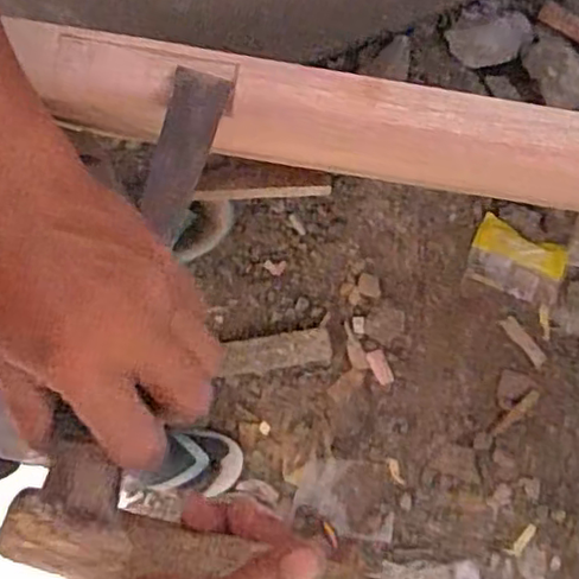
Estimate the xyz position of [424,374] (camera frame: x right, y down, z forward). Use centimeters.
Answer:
(21.4, 12.7, 117.9)

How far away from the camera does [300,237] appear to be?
119.4 cm

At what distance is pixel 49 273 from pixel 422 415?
95.2 centimetres

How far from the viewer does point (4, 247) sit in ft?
0.941

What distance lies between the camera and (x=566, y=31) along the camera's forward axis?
44.87 inches

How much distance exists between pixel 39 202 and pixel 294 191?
0.847 m

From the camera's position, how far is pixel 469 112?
395 mm

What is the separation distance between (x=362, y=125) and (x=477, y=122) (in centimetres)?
6.4

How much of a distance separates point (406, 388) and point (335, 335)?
0.454 feet

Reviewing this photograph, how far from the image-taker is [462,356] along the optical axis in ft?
3.867

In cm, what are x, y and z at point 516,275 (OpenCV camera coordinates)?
(37.0, -2.8, 118.8)

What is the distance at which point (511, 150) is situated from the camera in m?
0.401

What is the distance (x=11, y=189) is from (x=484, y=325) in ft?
3.276

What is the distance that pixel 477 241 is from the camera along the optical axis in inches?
47.05

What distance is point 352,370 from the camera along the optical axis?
3.900 ft

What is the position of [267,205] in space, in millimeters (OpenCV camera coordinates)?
(-35, -142, 1193)

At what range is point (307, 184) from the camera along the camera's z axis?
1.111 metres

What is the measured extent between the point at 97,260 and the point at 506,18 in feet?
3.460
